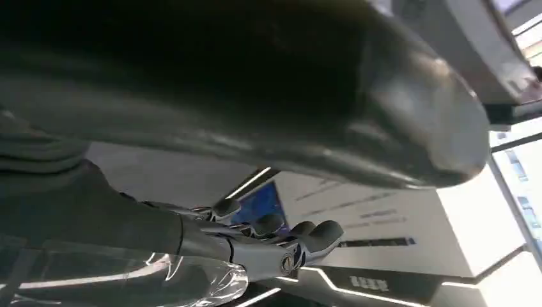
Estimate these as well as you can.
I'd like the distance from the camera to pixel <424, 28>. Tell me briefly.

The camera's distance to pixel <424, 28> comes out to 965 mm.

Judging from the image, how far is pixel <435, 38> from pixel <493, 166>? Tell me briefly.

Straight-line distance, pixel <435, 38> to pixel <493, 166>: 2424 mm.

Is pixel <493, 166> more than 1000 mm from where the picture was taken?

Yes.

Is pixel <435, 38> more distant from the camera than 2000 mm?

No.

